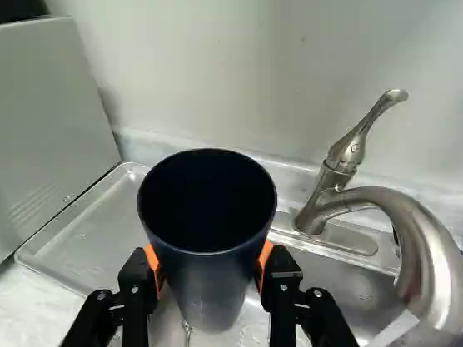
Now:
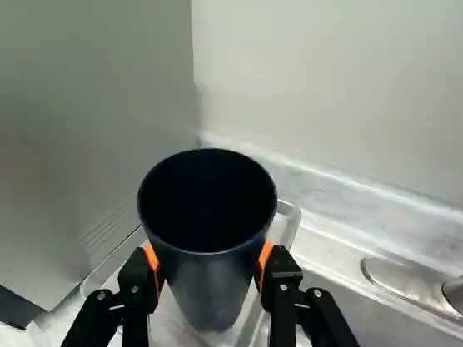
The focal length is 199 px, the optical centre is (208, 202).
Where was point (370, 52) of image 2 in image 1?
[213, 56]
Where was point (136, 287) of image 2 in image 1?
on the gripper
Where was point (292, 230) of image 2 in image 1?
hidden
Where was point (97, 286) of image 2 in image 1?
[31, 254]
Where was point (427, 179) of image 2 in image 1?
[278, 143]
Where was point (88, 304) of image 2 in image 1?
on the gripper
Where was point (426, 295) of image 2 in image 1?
[285, 225]
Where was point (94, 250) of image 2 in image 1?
[23, 224]
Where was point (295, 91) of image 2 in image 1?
[177, 88]
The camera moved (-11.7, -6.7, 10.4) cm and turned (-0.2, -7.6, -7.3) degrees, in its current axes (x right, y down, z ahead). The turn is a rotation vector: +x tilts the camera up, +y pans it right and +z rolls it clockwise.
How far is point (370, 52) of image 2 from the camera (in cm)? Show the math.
Same point in image 1: (213, 56)
Lens distortion: too large to triangulate
Depth ≈ 24.4 cm
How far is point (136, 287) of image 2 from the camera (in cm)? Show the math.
Same point in image 1: it moves with the camera, so can't triangulate
Depth ≈ 11.9 cm
